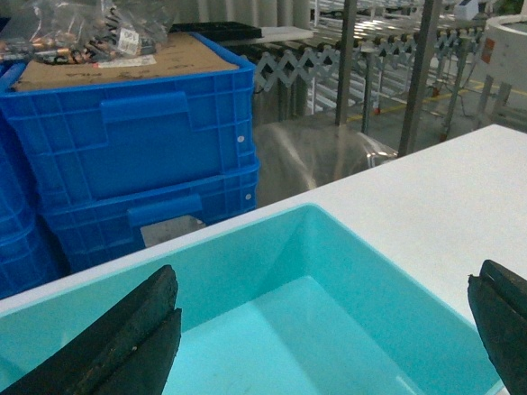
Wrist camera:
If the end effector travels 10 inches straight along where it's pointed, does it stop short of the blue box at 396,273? Nope.
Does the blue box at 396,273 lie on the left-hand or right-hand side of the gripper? Right.
